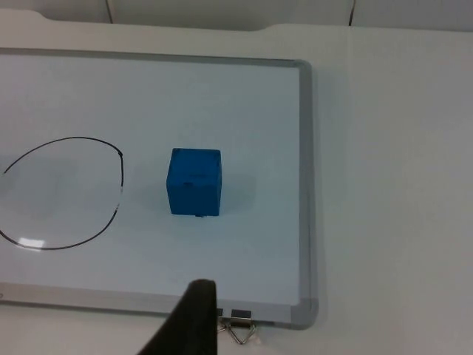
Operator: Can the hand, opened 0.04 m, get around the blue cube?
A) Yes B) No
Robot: B
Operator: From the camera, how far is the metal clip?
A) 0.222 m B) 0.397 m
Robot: B
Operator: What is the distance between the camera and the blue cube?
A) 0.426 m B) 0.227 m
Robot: A
